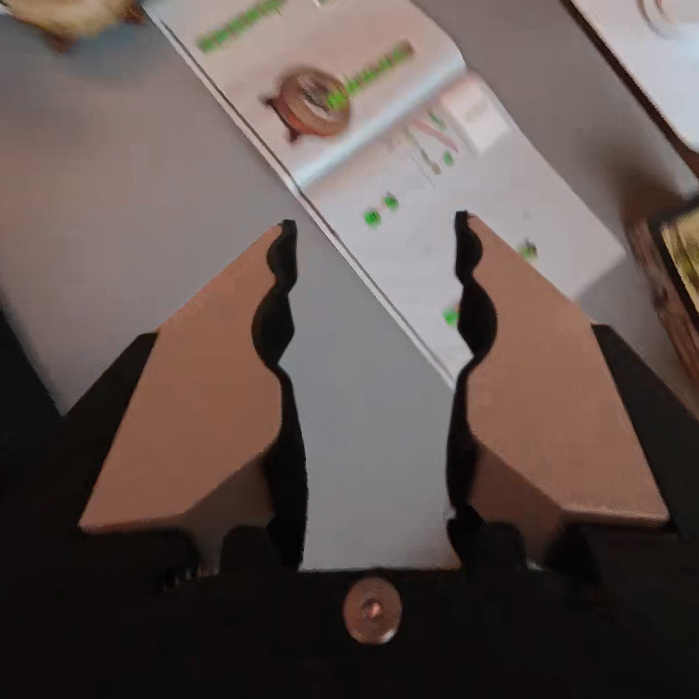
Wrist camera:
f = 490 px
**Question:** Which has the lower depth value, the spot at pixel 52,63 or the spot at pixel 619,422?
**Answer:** The spot at pixel 619,422.

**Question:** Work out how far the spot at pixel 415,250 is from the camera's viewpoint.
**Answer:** 36 centimetres.

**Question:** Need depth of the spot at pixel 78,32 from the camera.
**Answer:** 33 centimetres.

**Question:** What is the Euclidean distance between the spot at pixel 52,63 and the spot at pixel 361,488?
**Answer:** 39 centimetres.

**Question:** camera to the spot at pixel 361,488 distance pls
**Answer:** 36 centimetres.

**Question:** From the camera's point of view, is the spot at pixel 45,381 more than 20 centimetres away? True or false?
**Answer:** True.

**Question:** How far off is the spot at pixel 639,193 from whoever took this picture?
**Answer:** 36 centimetres.

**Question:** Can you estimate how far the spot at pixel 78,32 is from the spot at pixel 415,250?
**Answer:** 29 centimetres.

